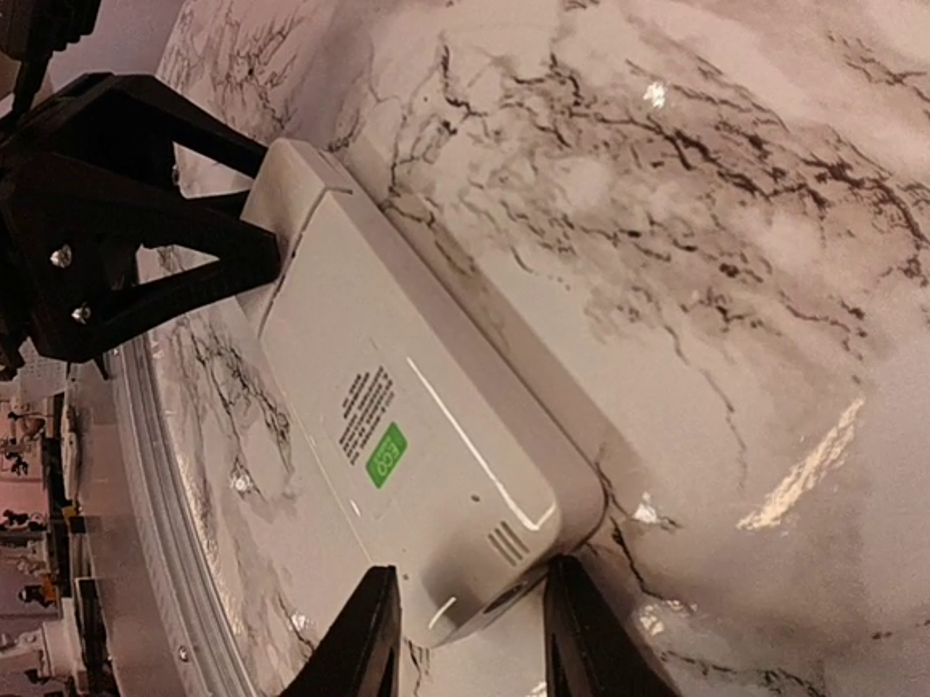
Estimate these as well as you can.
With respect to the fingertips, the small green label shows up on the left side of the frame.
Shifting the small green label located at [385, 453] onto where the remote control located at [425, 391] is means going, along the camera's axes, 0.9 cm to the right, 1.4 cm up and 0.6 cm back.
